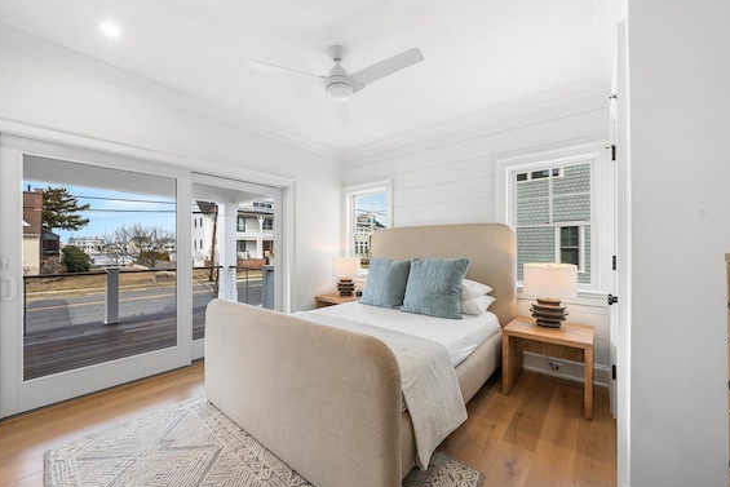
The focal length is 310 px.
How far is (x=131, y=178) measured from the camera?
2.79m

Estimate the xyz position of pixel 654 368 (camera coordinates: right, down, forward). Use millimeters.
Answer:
(1090, 470, 1194)

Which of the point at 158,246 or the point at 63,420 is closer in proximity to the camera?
the point at 63,420

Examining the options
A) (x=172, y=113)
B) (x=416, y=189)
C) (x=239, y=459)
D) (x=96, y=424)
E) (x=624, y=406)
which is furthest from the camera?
(x=416, y=189)

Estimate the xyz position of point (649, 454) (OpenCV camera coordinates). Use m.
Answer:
(1.08, 0.80, 1.21)

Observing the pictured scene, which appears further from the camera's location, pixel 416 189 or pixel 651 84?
pixel 416 189

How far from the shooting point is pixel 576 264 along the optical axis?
3.00 metres

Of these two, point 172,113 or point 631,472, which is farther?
point 172,113

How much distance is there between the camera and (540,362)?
3000mm

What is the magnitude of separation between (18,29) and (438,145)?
3.60 metres

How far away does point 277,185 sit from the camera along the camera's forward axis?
3860 millimetres

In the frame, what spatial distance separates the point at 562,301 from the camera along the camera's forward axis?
2.92 metres

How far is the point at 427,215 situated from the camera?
377cm

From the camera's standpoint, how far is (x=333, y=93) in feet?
7.25

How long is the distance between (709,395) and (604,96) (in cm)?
253

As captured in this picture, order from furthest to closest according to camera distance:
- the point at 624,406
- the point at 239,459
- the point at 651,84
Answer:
the point at 239,459 → the point at 624,406 → the point at 651,84

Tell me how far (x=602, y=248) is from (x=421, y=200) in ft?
6.05

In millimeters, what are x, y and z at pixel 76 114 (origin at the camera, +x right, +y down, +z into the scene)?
(-2221, -999, 2384)

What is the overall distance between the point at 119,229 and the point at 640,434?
3.70m

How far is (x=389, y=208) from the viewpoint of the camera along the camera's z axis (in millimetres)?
4113

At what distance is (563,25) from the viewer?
200cm

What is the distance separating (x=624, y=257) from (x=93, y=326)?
3.77m

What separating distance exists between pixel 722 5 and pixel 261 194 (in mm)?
3738
